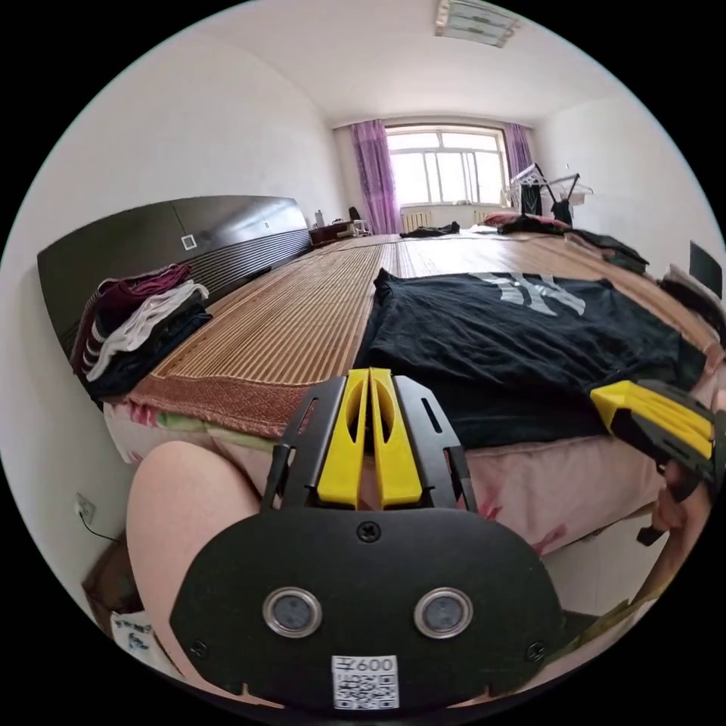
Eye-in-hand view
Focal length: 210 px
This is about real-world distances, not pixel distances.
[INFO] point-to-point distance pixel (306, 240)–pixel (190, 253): 152.1 centimeters
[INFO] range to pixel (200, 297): 52.4 centimeters
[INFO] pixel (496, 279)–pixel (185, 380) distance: 64.7 centimeters
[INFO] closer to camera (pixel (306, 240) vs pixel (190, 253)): pixel (190, 253)
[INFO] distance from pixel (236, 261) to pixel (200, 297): 87.2 centimeters
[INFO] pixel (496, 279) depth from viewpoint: 40.5 centimeters
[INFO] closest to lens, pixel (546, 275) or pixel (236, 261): pixel (546, 275)
